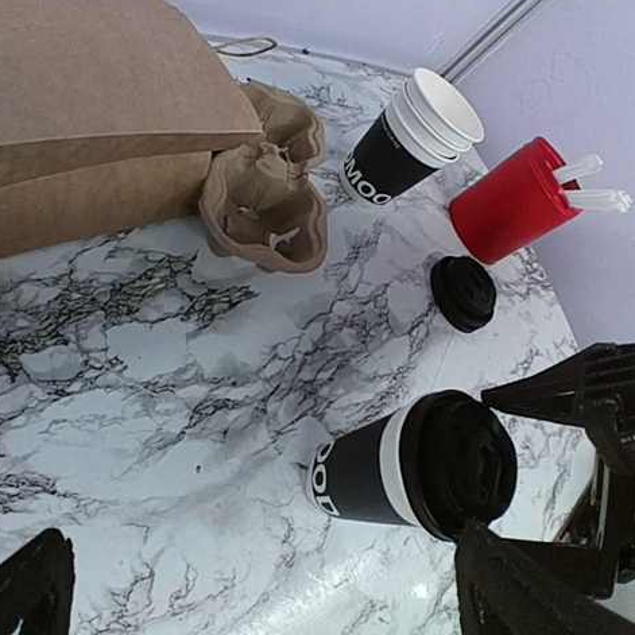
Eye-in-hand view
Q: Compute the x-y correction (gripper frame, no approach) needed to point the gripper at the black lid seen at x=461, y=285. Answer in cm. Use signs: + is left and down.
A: [-21.6, 6.9]
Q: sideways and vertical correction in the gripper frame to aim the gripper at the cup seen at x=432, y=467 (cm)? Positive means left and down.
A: [-8.7, 7.0]
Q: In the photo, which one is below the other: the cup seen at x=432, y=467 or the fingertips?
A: the fingertips
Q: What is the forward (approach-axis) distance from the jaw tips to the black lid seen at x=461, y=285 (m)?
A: 0.370
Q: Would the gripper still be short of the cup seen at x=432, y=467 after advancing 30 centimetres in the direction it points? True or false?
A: false
